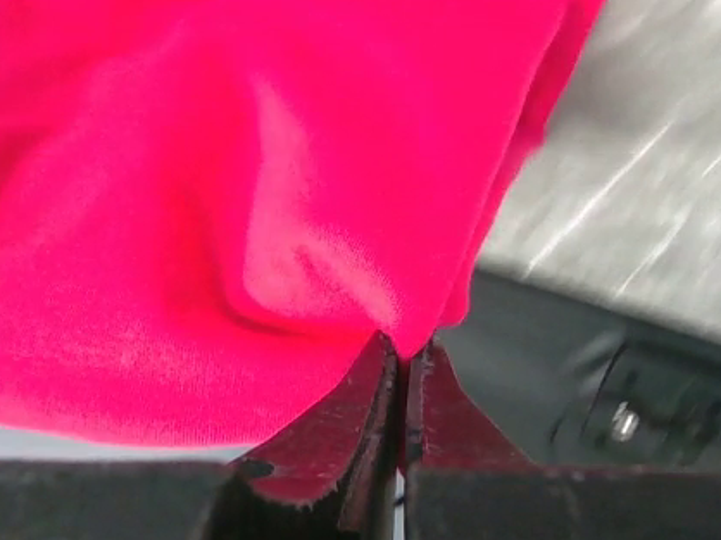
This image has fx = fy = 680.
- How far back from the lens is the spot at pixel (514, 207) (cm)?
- 29.3cm
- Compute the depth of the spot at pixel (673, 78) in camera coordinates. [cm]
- 24.5cm
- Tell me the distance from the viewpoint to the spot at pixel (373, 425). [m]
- 0.092m
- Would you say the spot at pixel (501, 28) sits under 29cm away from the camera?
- Yep
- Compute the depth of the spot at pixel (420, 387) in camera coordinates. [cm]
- 10.5cm
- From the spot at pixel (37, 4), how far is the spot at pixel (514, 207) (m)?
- 0.209m
